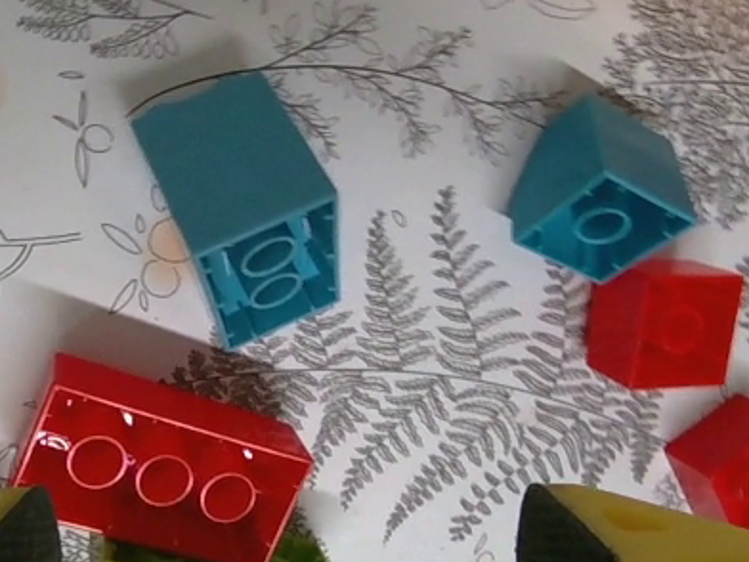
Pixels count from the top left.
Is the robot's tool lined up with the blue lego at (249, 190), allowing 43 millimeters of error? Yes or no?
yes
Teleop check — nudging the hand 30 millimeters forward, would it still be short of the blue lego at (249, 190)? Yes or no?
yes
